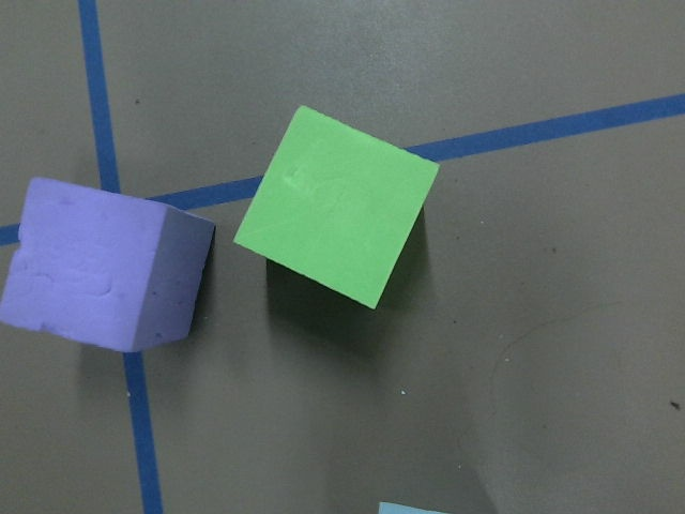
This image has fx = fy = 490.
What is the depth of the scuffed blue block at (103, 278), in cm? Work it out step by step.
Actual span: about 6.0 cm
Endpoints: (88, 343), (123, 195)
Span in pixels = sqrt((123 - 88)^2 + (343 - 195)^2) = 152 px
Distance from the camera = focal length * actual span / span in pixels = 490 * 6.0 / 152 = 19.3 cm
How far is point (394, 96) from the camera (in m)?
0.250
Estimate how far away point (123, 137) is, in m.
0.259
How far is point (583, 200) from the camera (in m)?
0.240
